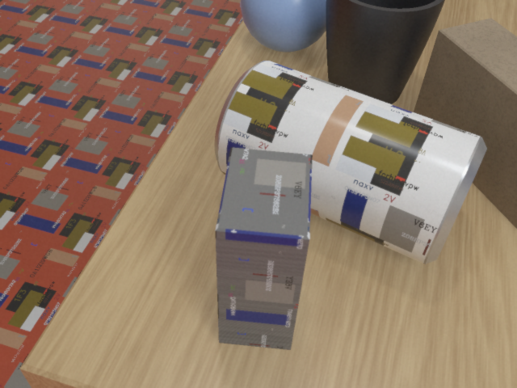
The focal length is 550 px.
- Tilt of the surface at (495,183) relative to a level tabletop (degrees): 90°
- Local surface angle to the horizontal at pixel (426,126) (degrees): 10°
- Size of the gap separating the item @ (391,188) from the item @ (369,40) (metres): 0.044m
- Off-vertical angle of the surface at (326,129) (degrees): 58°
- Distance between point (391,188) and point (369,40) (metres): 0.116m
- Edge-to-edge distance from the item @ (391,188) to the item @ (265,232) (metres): 0.021m
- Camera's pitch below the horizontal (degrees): 47°
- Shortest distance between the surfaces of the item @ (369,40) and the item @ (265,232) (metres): 0.131m
